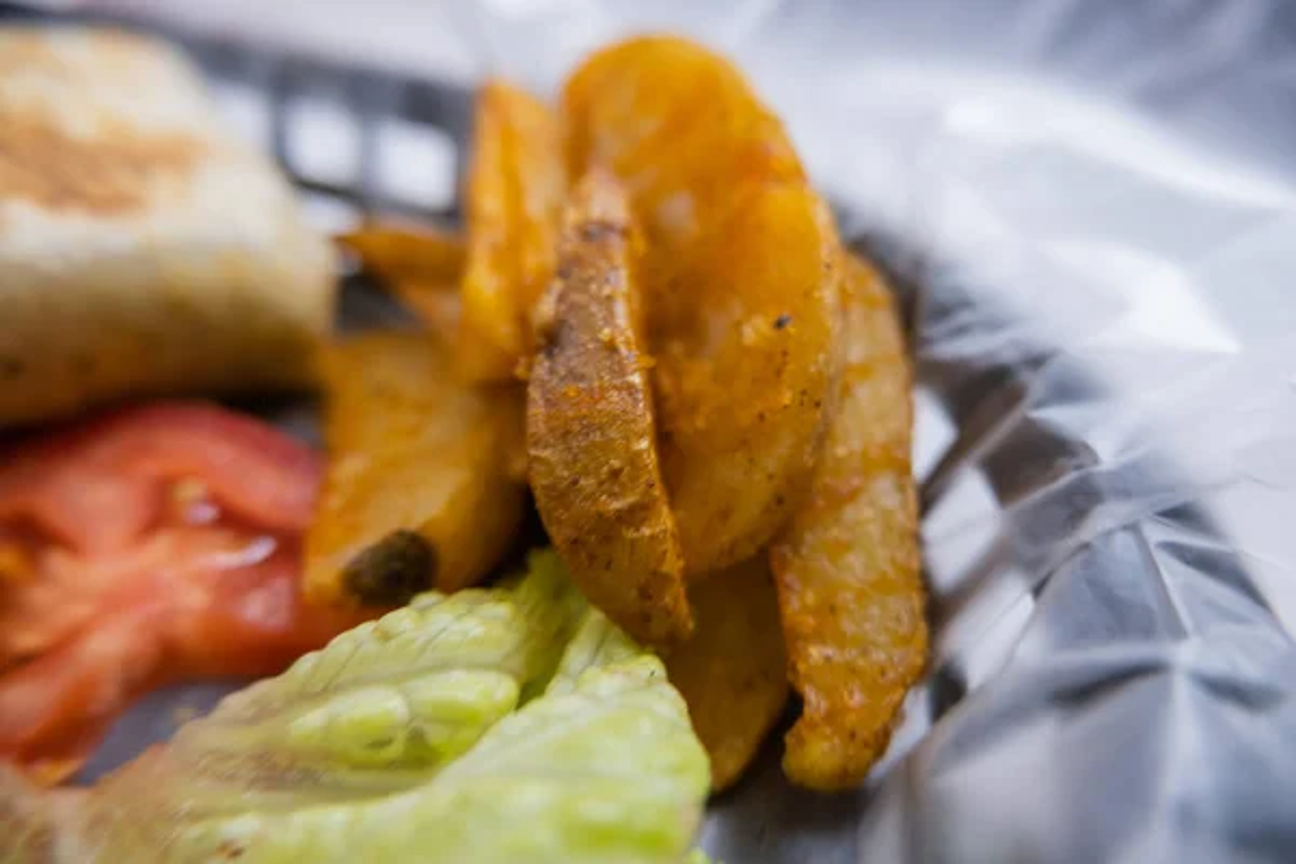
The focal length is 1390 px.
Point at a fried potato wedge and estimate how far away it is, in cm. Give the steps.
Location: (720, 284)
Edges: (664, 37), (767, 538)
Span in the image = √((767 - 664)² + (538 - 37)²) = 511 px
True span ≈ 6.9 cm
Depth = focal length · true span / span in the image = 1390 · 6.9 / 511 = 18.8 cm
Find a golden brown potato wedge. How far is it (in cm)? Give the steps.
Location: (854, 558)
Edges: (837, 787), (875, 273)
Span in the image = √((875 - 837)² + (787 - 273)²) = 515 px
True span ≈ 6.9 cm
Depth = focal length · true span / span in the image = 1390 · 6.9 / 515 = 18.6 cm
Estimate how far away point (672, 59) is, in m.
0.208
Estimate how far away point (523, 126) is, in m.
0.226
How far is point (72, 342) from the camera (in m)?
0.247
